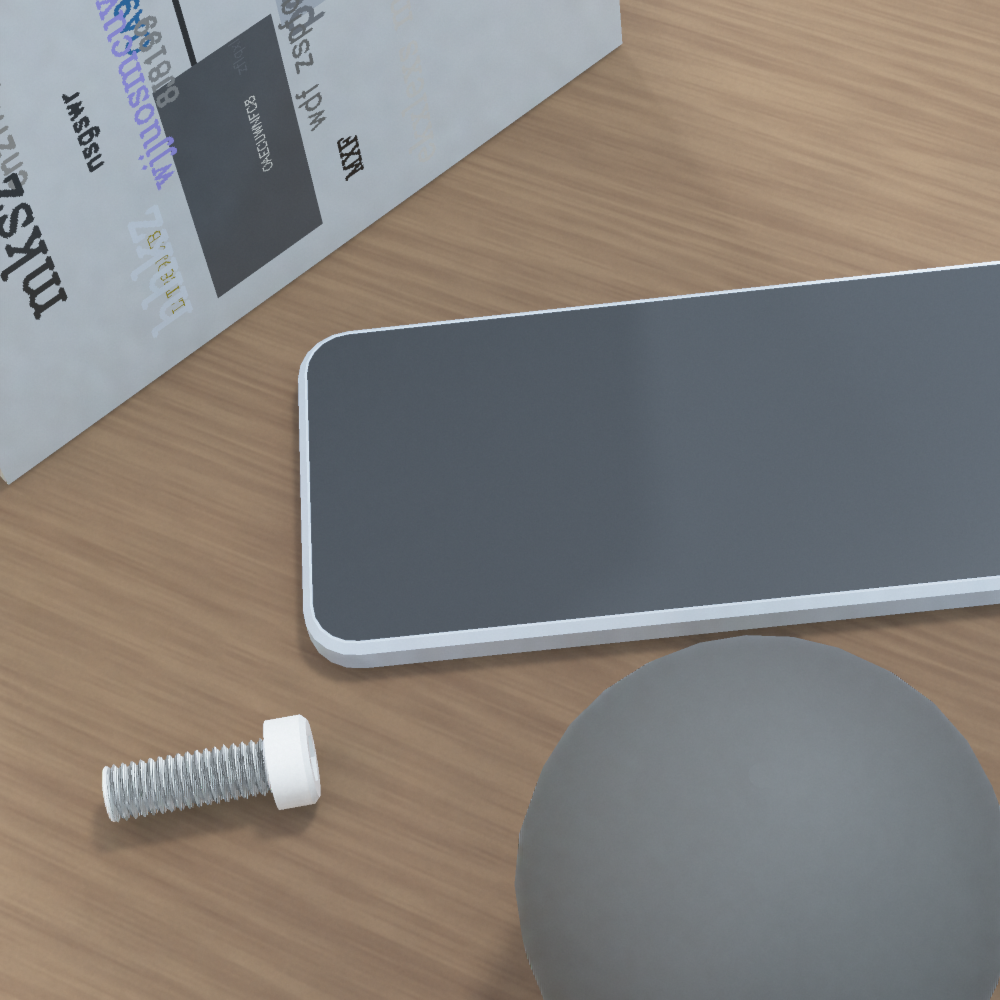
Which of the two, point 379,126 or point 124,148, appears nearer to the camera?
point 124,148

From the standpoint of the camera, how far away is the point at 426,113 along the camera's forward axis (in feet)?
1.515

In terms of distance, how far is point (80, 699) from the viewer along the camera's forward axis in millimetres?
421

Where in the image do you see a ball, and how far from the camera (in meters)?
[761, 837], 0.316 meters

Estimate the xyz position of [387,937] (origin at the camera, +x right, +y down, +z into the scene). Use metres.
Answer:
(-0.019, 0.073, 0.391)

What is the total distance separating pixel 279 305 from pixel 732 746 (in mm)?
177

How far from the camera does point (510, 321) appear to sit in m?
0.447

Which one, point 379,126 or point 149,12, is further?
point 379,126

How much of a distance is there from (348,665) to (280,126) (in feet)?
0.332

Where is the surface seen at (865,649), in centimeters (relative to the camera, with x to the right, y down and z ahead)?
(6.4, 2.6, 41.2)

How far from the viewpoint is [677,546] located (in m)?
0.417

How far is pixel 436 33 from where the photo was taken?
1.469ft

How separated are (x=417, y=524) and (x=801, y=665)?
108 millimetres

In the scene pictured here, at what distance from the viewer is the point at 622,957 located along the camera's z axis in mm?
322

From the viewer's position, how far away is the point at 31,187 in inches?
15.72

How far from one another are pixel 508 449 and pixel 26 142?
103mm

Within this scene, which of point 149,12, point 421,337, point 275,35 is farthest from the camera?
point 421,337

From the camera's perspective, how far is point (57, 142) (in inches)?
15.61
